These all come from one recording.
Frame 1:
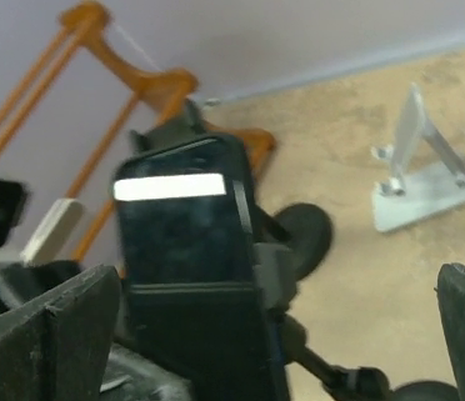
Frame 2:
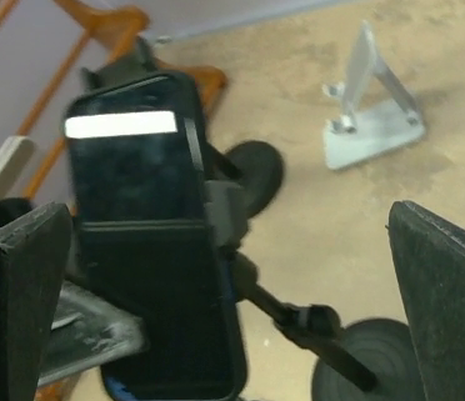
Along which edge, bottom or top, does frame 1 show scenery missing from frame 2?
top

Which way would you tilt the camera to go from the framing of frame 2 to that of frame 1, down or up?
up

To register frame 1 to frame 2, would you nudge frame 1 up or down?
up

